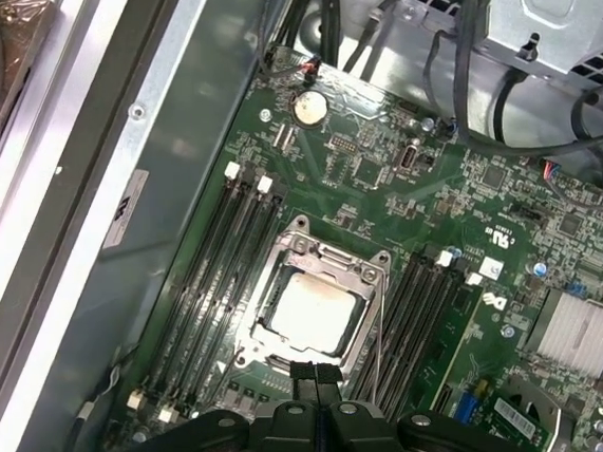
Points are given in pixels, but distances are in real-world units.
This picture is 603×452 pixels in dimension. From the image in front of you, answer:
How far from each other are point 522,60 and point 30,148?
0.303 metres

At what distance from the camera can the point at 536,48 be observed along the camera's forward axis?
183mm

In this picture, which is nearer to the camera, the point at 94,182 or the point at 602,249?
the point at 94,182

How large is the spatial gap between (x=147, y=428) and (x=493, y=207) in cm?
26.4

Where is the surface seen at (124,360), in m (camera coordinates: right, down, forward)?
(-0.111, 0.084, 0.258)

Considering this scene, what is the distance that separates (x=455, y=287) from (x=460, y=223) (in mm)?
41

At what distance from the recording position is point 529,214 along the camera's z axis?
262mm

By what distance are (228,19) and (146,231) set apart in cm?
9.8

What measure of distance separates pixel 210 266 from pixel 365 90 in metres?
0.148

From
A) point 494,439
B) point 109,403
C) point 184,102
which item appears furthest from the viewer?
point 109,403

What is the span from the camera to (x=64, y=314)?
0.111m

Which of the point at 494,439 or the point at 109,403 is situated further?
the point at 109,403

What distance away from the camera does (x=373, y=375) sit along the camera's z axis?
0.884 ft

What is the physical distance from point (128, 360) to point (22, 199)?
135 mm

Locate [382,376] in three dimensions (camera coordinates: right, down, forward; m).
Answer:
(0.052, 0.096, 0.269)

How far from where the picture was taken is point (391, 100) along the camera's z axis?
0.264m

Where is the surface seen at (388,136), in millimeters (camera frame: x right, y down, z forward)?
(55, -57, 265)

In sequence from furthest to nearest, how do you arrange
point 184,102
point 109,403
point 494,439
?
point 109,403 > point 184,102 > point 494,439

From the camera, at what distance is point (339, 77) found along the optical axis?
0.262m

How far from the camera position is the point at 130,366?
10.32 inches

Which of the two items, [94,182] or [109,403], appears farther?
[109,403]

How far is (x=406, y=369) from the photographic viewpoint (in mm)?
268

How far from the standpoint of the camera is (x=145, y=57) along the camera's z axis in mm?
109
